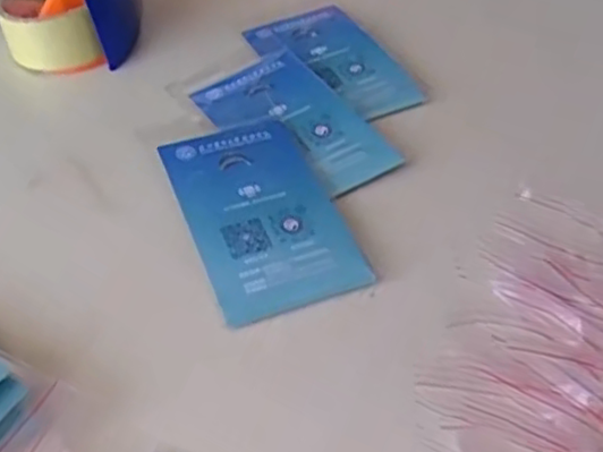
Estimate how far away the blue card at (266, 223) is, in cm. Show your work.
Endpoints: (228, 128), (301, 308)
Physical span ≈ 10.9 cm
Apparent span = sqrt((301 - 228)^2 + (308 - 128)^2) = 194 px
Focal length ≈ 760 px
Depth = focal length * physical span / apparent span = 760 * 10.9 / 194 = 42.7 cm
